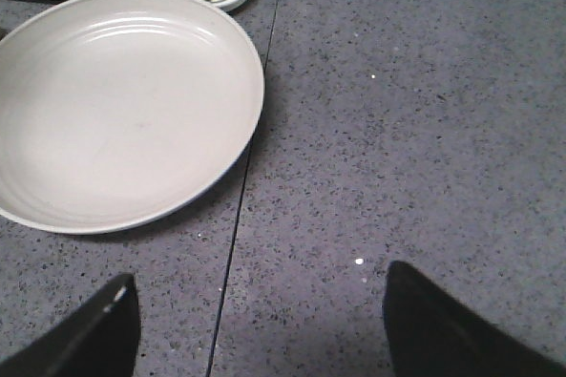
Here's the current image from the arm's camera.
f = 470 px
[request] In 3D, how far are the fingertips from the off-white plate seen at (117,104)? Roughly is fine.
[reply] 25 cm.
